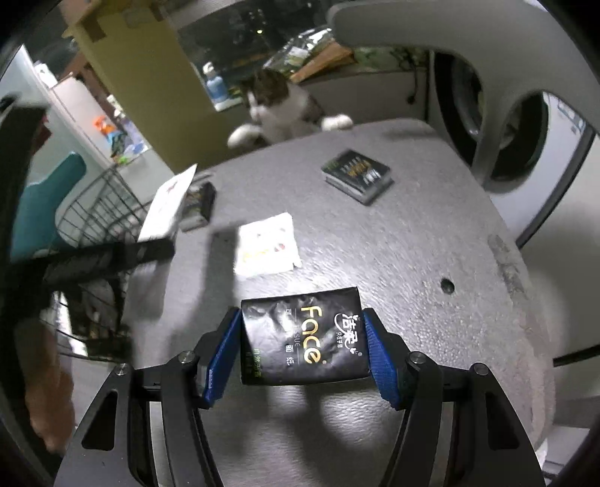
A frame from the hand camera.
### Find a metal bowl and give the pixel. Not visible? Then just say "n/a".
n/a

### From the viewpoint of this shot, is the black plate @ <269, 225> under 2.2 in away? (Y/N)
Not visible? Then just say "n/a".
n/a

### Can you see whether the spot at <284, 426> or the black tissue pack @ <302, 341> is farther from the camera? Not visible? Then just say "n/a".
The spot at <284, 426>

